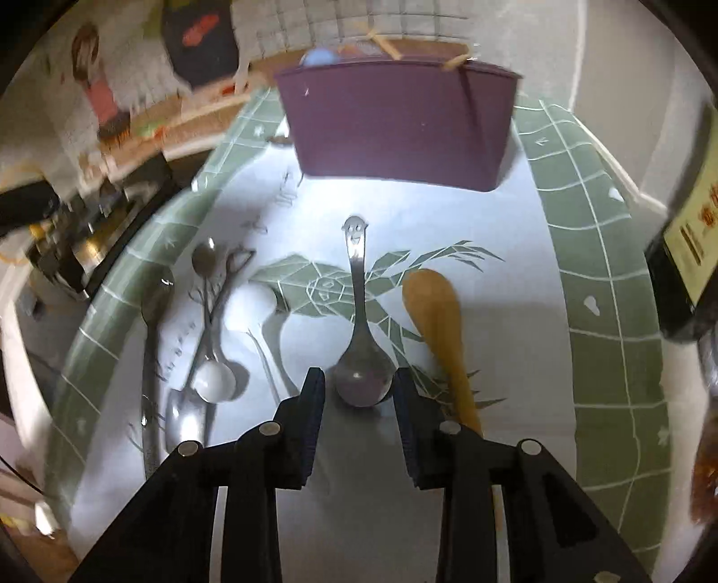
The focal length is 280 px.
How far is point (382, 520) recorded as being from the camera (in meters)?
0.093

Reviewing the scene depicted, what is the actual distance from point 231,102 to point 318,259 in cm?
37.9

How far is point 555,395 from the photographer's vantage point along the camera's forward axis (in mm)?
110

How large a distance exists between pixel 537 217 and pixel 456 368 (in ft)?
0.492

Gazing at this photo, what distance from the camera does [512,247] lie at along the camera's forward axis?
16.6 centimetres

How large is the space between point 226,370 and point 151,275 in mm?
137

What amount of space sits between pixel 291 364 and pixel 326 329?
0.027 m

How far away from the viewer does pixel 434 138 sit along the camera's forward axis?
0.562 feet

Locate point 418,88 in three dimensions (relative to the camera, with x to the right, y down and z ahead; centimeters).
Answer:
(4.0, -14.5, 14.0)

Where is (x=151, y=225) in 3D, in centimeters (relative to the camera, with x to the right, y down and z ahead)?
(-21.6, -8.2, 22.1)

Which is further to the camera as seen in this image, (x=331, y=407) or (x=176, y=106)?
(x=176, y=106)

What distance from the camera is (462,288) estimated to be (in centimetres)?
15.3

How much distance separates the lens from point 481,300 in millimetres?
147

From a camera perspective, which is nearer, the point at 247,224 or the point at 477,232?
the point at 477,232

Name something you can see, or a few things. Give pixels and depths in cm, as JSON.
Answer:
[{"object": "wooden spoon", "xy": [437, 323], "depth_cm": 13.6}, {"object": "smiley-handled steel spoon", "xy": [356, 287], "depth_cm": 16.1}, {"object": "purple organizer", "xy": [395, 130], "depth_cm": 17.4}]

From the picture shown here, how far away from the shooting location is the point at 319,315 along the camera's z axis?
15.3cm

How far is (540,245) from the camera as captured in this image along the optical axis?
0.165 m

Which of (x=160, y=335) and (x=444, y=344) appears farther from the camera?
(x=160, y=335)
